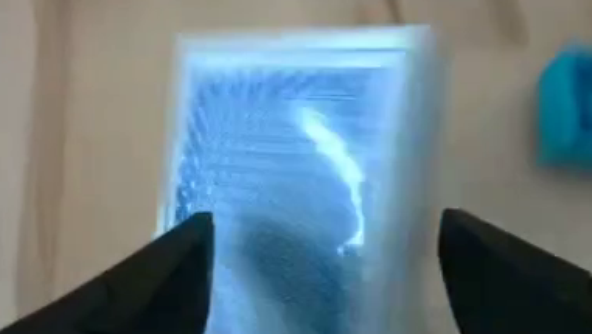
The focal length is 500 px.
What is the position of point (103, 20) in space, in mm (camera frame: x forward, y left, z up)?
(177, 70, 53)

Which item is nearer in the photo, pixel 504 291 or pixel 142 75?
pixel 504 291

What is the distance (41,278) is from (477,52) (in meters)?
0.160

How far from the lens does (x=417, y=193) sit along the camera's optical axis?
159mm

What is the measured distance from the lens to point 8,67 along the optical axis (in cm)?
17.1

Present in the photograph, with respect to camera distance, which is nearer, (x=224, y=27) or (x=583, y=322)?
(x=583, y=322)

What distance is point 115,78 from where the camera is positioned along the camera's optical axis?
0.557 feet

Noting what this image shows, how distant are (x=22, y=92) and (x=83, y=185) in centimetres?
4.2

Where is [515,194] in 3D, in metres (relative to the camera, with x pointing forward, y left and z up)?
(0.159, -0.069, -0.009)

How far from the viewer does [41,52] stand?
0.173 metres

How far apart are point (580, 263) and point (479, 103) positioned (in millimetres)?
58

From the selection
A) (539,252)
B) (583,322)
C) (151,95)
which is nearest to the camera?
(583,322)

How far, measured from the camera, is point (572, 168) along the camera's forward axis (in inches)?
6.39

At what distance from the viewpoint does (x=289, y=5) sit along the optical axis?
18.1 centimetres

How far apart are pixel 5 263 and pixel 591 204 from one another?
0.590 feet

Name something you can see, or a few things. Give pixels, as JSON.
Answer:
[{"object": "blue card pack", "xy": [305, 191]}]

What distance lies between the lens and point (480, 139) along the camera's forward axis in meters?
0.165

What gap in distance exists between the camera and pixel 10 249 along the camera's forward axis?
5.91 inches
